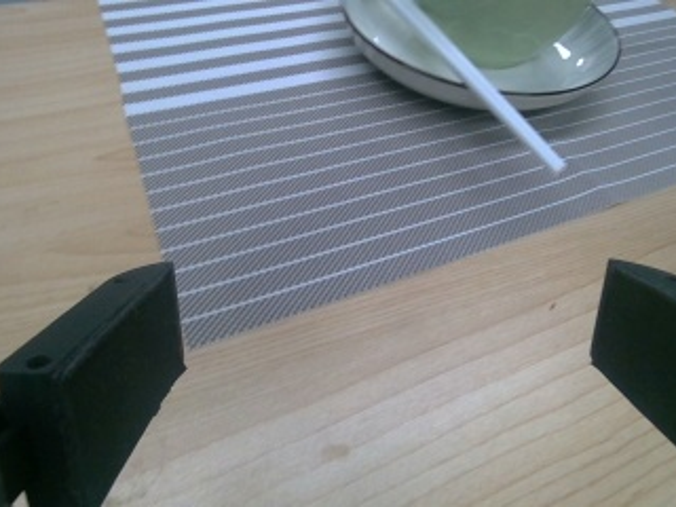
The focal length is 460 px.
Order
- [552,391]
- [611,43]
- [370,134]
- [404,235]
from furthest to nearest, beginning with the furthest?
1. [611,43]
2. [370,134]
3. [404,235]
4. [552,391]

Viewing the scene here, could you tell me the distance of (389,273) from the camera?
0.21m

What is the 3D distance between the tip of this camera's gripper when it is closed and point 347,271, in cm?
9.1

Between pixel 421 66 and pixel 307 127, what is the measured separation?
0.305 feet

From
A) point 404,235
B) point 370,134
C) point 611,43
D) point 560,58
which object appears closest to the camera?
point 404,235

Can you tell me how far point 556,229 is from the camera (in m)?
0.23

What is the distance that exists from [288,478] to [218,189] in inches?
5.44

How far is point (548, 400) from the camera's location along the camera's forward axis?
0.578 ft

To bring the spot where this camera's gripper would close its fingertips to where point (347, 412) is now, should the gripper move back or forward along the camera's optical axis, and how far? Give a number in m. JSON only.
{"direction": "forward", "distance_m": 0.055}

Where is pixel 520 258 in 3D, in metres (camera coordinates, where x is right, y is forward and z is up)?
(0.086, 0.216, -0.002)

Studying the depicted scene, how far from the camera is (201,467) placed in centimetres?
15.4

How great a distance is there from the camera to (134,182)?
22.7 centimetres

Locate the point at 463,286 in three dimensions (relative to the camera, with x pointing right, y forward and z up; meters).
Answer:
(0.056, 0.205, -0.015)

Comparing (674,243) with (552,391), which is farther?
(674,243)

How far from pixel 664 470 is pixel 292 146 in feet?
0.71

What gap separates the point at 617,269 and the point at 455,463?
0.336 ft

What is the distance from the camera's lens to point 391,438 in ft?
0.54

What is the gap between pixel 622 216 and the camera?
0.24 m

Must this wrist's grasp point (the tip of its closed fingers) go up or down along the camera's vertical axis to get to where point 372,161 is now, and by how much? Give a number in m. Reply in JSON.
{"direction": "up", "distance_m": 0.057}

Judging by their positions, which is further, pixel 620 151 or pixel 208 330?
pixel 620 151

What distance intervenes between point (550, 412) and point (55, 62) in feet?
1.09

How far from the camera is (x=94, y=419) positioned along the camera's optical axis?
64mm

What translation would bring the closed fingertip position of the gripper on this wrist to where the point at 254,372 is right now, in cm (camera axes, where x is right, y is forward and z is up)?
(-4.2, 6.1, -3.8)

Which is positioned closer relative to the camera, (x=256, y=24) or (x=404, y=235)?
(x=404, y=235)

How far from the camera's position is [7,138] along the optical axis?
24.0cm

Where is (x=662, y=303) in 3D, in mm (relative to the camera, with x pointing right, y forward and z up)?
(55, 78, -8)

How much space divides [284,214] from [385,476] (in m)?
0.12
